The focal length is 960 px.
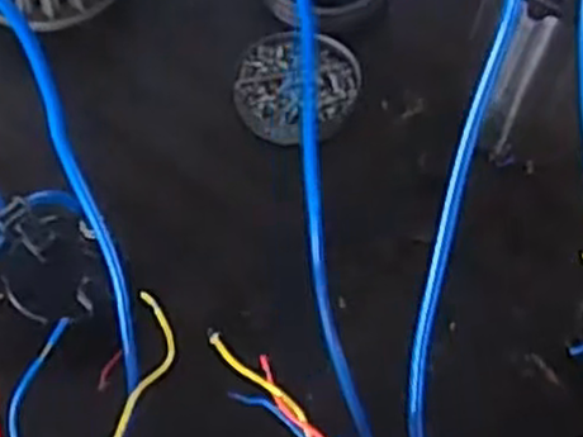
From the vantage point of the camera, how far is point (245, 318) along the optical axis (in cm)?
73.5

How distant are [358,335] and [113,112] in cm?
30.9

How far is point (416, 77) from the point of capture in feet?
2.791

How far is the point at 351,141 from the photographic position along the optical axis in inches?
32.74

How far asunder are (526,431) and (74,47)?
1.706ft

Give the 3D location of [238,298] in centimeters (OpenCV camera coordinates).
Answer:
(-4.1, 6.3, 74.6)

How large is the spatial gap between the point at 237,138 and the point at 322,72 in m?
0.093

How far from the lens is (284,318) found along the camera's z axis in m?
0.724

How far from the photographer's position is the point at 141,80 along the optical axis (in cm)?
86.5

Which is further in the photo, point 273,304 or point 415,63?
point 415,63

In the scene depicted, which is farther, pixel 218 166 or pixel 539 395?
pixel 218 166

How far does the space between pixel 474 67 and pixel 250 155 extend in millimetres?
203

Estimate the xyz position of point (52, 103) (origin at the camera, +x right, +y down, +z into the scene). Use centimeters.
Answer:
(-12.9, -6.2, 51.4)

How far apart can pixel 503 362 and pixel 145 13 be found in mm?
454

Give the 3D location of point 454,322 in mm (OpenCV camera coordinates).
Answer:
(127, 82, 754)

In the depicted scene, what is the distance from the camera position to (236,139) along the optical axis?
818 millimetres

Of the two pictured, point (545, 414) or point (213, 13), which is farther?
point (213, 13)

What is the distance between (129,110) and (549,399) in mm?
429

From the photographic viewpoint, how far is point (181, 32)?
0.881 m

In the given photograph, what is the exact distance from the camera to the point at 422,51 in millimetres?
859

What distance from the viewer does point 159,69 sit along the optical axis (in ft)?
2.848
